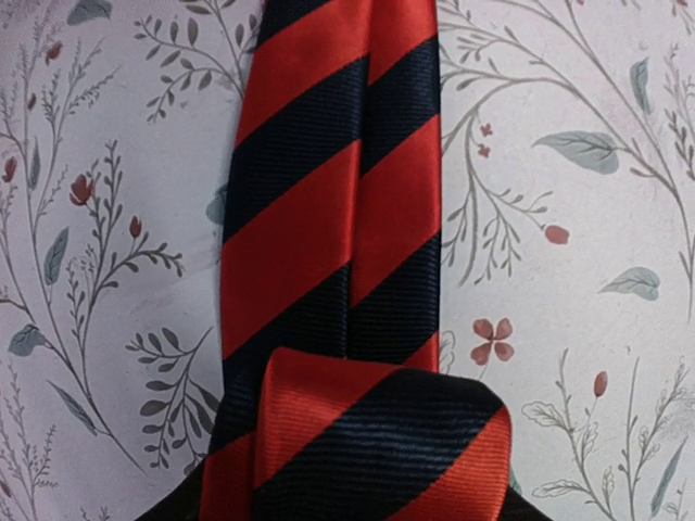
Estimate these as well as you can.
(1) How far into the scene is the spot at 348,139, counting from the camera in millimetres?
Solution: about 91 mm
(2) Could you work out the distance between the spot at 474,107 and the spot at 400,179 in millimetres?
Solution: about 34 mm
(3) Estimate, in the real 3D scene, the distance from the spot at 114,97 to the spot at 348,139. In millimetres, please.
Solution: about 90 mm
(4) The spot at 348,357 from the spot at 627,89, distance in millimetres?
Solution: about 130 mm
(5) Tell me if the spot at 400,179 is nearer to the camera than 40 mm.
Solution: nope
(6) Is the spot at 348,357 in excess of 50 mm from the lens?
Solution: yep
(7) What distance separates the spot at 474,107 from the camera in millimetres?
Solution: about 99 mm
